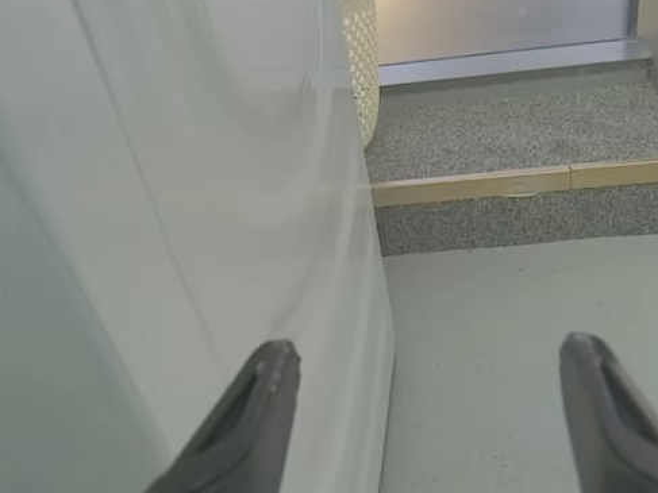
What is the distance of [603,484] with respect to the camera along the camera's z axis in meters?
0.079

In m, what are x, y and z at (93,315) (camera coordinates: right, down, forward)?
(-0.069, 0.020, 0.208)

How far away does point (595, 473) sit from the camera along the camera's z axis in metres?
0.082

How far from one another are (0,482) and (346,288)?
32.0 cm

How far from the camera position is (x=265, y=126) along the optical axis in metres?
0.369

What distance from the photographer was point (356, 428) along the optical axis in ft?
1.822

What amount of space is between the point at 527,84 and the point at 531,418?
0.615m

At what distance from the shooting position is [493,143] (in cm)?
95.2

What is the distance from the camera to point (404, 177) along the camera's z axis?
3.002 feet

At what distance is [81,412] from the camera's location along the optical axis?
22.8 centimetres

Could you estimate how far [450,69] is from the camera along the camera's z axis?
1106mm

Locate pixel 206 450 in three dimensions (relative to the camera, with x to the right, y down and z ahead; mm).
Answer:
(-15, 26, 87)

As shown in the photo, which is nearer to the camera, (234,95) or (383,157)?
(234,95)

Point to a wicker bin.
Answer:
[360, 35]

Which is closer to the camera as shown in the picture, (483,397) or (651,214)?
(483,397)

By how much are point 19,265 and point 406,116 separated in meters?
0.930

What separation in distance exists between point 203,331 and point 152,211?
0.058 metres

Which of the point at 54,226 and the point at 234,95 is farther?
the point at 234,95
